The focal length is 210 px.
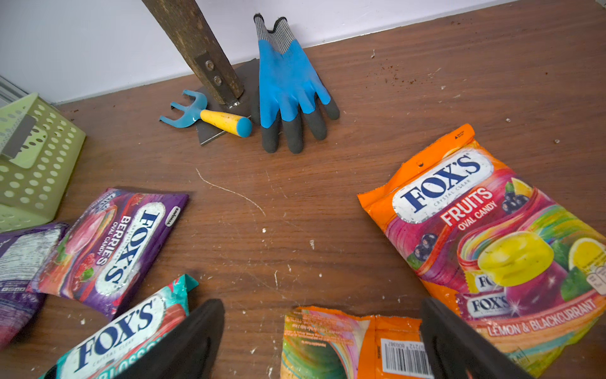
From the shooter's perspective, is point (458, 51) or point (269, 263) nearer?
point (269, 263)

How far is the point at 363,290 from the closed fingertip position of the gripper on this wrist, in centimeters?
10.9

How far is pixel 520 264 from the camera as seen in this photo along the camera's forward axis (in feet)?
0.515

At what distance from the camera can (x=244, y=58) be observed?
43.4 cm

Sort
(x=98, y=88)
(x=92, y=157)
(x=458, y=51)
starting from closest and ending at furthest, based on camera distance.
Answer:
(x=458, y=51) < (x=92, y=157) < (x=98, y=88)

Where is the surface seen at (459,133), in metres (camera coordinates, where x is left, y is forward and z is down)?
(-0.154, 0.222, -0.056)

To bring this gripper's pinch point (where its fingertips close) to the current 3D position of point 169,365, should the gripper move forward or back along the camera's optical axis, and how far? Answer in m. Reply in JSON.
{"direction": "back", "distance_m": 0.029}

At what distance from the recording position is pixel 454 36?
32.6 centimetres

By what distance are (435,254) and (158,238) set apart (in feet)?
0.964

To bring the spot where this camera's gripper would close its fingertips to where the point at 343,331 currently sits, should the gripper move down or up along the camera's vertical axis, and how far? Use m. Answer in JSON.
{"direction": "down", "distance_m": 0.051}

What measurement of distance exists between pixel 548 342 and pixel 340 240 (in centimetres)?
15.4

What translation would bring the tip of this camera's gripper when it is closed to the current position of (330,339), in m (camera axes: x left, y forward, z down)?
(-0.013, 0.066, 0.054)

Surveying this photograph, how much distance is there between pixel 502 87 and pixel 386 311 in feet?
0.945

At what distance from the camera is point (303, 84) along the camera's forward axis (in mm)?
311

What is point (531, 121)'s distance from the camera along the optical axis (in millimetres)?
232

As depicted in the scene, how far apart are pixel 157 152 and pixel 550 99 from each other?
0.539 meters

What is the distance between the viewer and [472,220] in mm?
176

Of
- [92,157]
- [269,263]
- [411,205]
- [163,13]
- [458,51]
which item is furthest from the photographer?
[92,157]

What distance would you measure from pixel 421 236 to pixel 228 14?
1.483 ft

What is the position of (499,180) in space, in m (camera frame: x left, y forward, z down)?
(-0.165, 0.187, -0.009)

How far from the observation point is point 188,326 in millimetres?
78

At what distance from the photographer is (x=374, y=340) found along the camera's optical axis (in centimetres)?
15.4

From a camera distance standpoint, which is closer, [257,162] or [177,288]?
[177,288]

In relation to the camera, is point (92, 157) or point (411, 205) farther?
point (92, 157)

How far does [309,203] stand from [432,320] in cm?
17.1

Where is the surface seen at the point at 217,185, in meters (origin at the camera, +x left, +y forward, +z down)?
(0.129, 0.287, -0.007)

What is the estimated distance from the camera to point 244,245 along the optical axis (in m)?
0.236
